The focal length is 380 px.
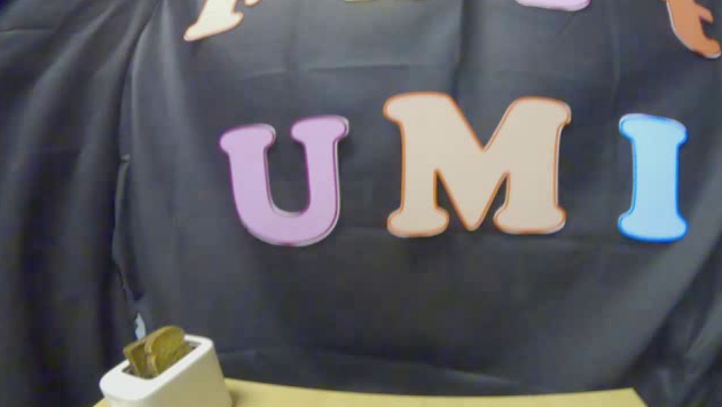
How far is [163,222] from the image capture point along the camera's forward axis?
0.880 metres

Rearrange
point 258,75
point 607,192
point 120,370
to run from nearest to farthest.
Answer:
point 120,370
point 607,192
point 258,75

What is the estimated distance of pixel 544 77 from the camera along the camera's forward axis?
1.984 ft

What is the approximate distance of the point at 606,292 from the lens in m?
0.589

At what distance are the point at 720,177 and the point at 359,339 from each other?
880 mm

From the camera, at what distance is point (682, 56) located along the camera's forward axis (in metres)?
0.526

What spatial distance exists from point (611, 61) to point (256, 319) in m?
0.990

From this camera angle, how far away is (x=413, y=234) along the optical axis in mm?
693

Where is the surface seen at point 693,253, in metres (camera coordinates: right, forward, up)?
(0.638, 0.519, -0.065)

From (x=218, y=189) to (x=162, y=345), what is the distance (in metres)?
0.411

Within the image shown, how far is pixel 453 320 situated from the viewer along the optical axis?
0.694 m

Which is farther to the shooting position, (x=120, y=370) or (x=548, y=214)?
(x=548, y=214)

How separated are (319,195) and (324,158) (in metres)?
0.082

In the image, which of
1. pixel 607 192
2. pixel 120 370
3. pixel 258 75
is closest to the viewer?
pixel 120 370

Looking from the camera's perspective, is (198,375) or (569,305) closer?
(198,375)

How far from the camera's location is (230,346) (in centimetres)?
85.8

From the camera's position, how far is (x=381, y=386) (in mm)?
747

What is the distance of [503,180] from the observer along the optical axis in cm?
64.1

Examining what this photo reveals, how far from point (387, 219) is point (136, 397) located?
1.810ft

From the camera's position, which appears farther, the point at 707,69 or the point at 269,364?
the point at 269,364

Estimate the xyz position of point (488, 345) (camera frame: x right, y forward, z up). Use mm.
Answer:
(257, 679, -326)

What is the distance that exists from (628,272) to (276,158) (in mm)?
744

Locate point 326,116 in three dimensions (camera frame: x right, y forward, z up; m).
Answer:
(-0.073, 0.720, 0.197)
